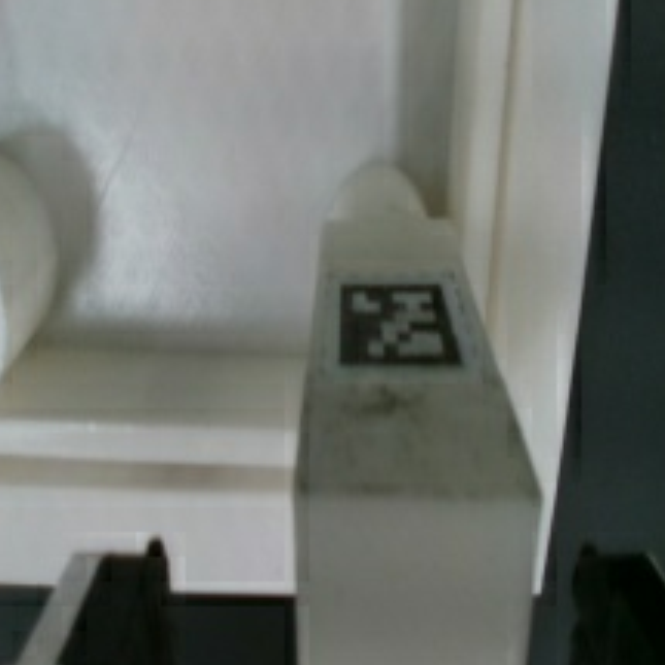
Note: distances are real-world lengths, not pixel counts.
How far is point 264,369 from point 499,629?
9.8 centimetres

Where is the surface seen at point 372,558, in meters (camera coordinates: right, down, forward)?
(0.005, 0.017, 0.065)

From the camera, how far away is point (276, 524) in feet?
0.467

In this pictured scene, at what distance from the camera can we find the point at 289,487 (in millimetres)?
140

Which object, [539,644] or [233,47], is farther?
[539,644]

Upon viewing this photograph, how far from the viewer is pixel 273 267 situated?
0.150m

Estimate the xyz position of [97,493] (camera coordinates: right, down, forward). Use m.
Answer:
(-0.068, 0.026, 0.142)

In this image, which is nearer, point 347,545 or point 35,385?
point 347,545

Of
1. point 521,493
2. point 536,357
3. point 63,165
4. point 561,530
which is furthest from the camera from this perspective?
point 561,530

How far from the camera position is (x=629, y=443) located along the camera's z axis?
0.531 ft

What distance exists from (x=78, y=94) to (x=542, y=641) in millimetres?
188

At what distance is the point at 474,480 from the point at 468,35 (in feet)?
0.252

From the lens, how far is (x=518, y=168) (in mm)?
114

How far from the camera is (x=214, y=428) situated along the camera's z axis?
0.451ft

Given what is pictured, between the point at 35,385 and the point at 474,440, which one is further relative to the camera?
the point at 35,385

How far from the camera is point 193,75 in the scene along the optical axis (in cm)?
13.8

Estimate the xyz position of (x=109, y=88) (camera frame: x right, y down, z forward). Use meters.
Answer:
(-0.063, -0.039, 0.140)

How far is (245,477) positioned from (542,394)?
0.082m

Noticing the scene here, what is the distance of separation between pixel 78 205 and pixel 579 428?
0.163 meters

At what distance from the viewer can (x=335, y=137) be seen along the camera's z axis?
0.460 feet

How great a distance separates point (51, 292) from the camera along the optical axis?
153 mm

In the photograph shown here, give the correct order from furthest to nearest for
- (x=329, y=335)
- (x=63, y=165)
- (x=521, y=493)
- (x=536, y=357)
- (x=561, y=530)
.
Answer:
(x=561, y=530) → (x=63, y=165) → (x=536, y=357) → (x=329, y=335) → (x=521, y=493)

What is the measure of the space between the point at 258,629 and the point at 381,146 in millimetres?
113
